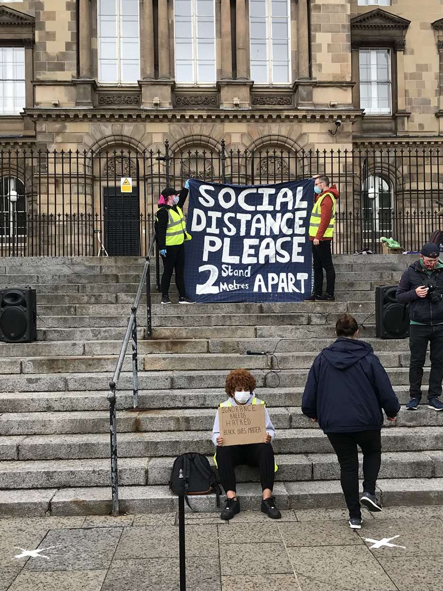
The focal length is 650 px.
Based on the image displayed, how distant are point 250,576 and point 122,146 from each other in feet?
66.0

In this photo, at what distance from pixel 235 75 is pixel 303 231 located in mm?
14345

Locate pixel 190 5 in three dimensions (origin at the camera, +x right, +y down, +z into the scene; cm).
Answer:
(-115, -1086, 2401)

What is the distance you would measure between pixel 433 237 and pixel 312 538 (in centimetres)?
1127

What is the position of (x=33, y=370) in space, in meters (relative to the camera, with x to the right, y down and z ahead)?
(-2.57, 1.03, 8.88)

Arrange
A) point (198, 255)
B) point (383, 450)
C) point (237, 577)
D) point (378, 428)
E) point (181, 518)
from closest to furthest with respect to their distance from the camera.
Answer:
point (181, 518)
point (237, 577)
point (378, 428)
point (383, 450)
point (198, 255)

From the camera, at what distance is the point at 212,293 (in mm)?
11006

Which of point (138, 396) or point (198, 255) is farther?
point (198, 255)

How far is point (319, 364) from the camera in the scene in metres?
5.86

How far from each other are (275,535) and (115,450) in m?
1.75

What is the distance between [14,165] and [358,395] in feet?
77.4

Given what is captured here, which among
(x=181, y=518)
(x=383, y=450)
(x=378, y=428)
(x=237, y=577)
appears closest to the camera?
(x=181, y=518)

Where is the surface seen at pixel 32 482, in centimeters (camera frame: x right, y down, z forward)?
(-193, 190, 665)

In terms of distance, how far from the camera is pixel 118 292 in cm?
1160

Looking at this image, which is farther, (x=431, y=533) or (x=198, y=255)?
(x=198, y=255)

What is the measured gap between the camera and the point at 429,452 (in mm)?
7136

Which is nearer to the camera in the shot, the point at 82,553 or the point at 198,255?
the point at 82,553

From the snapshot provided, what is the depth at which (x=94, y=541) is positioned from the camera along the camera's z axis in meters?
5.53

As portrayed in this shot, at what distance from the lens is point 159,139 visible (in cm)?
2308

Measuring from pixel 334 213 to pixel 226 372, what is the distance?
390 cm

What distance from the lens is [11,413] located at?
7835mm

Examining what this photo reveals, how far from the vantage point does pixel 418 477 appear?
677 cm

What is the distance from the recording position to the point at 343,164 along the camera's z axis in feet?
76.6
